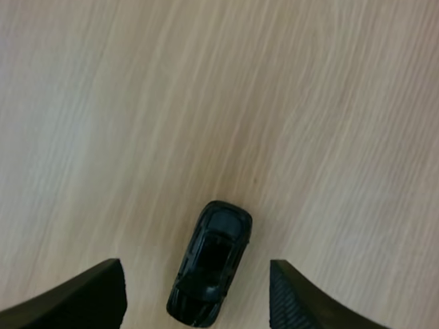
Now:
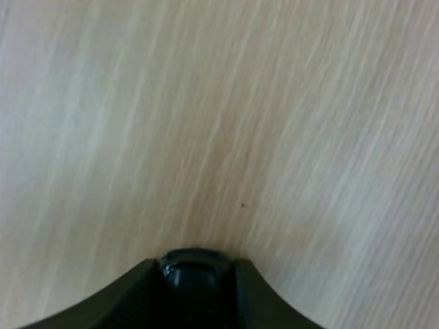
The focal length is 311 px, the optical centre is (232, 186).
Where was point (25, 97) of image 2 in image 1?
[109, 107]
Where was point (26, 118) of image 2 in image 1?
[109, 121]
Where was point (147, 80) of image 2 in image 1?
[192, 96]
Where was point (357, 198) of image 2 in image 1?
[334, 175]
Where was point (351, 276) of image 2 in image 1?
[331, 231]
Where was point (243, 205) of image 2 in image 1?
[255, 181]
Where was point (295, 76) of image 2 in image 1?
[290, 93]
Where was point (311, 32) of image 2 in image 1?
[299, 65]
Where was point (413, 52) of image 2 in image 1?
[367, 78]
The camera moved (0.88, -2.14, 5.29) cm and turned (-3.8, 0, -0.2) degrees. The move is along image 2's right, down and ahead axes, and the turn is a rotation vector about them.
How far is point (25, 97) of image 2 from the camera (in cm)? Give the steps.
Match in image 1: (109, 107)
Lens distortion: small
Without the rotation = (109, 107) rotated by (3.8, 0, 0.2) degrees = (107, 84)
Shift in x = 107 - 25 = 82 px
Pixels from centre = 107 - 232 = -125 px
Depth = (focal length * move right - pixels from centre * move ahead) / shift = (311 * 0.88 - (-125) * 5.29) / 82 = (273.68 - (-661.25)) / 82 = 934.93 / 82 = 11.4 cm
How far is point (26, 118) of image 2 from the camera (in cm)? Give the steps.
Match in image 1: (109, 121)
Lens distortion: small
Without the rotation = (109, 121) rotated by (3.8, 0, 0.2) degrees = (107, 99)
Shift in x = 107 - 26 = 81 px
Pixels from centre = 107 - 232 = -125 px
Depth = (focal length * move right - pixels from centre * move ahead) / shift = (311 * 0.88 - (-125) * 5.29) / 81 = (273.68 - (-661.25)) / 81 = 934.93 / 81 = 11.5 cm
